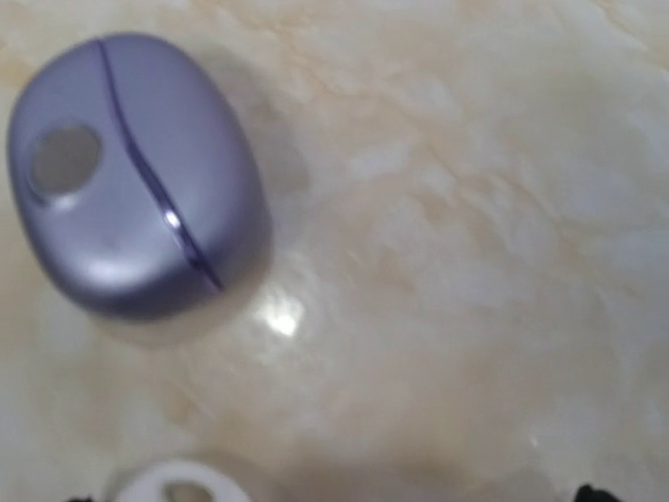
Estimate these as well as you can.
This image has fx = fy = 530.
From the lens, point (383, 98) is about 13 cm away.
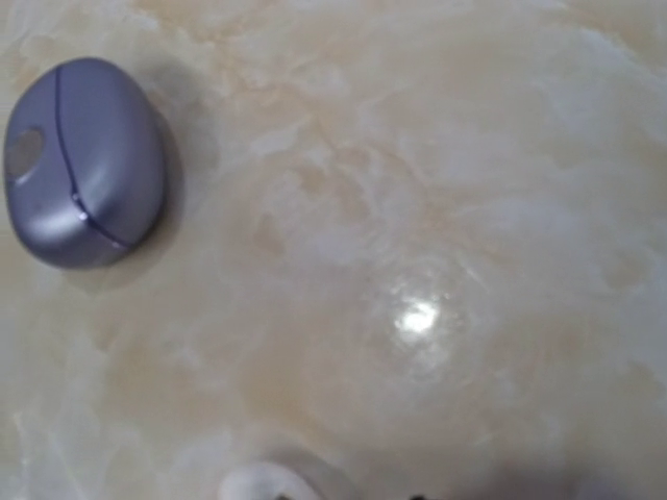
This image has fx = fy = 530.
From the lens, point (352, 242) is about 13 cm away.
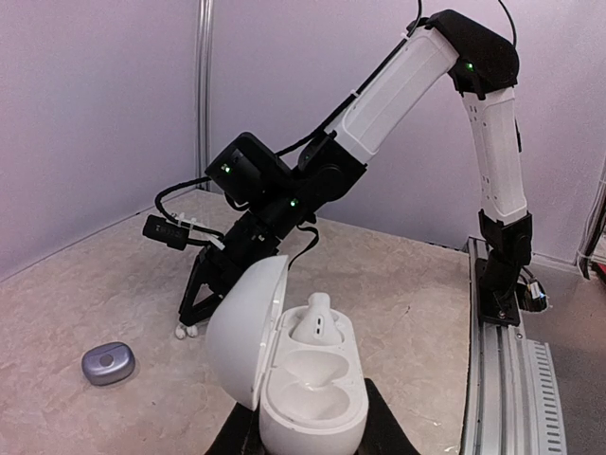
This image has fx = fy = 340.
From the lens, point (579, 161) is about 54 cm away.
